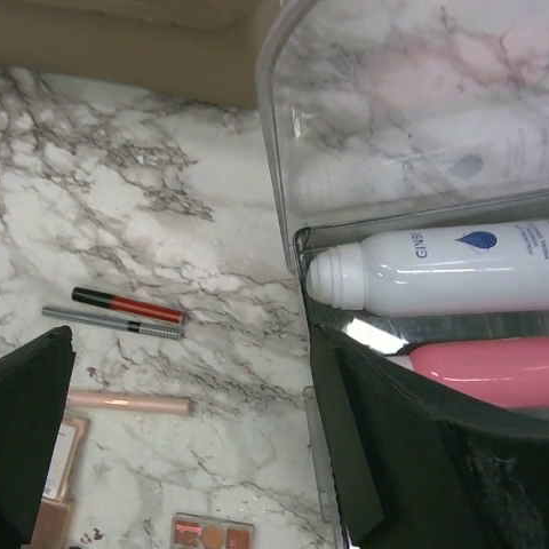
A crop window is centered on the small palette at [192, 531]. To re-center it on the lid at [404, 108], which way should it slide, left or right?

right

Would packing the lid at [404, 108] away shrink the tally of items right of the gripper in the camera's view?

yes

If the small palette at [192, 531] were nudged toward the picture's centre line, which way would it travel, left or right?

right

